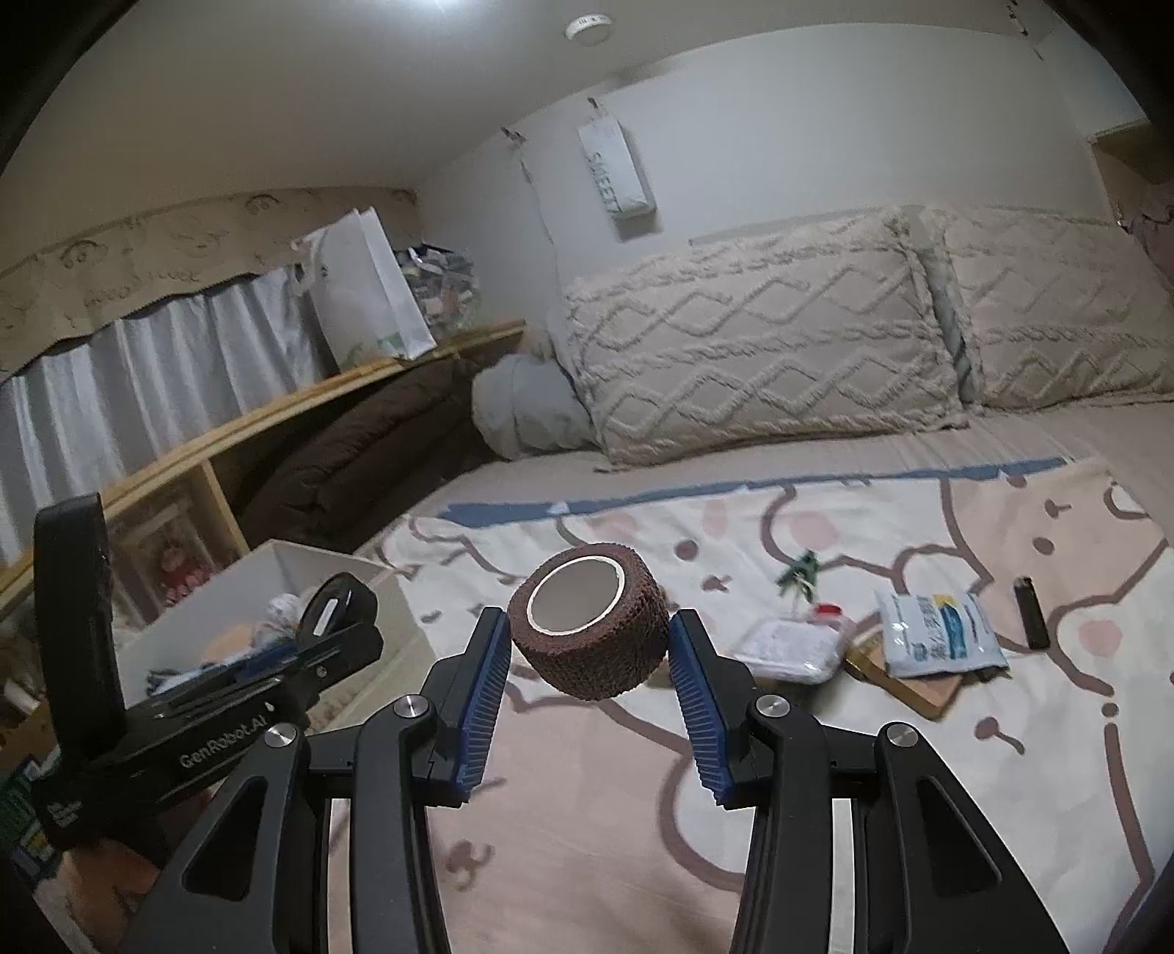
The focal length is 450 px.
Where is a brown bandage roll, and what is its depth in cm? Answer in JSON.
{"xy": [588, 617], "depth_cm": 11.5}
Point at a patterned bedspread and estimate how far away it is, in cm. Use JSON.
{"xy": [593, 839], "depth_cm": 19.9}
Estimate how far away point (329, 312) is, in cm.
87.7
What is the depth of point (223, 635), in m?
0.387
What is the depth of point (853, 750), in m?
0.067
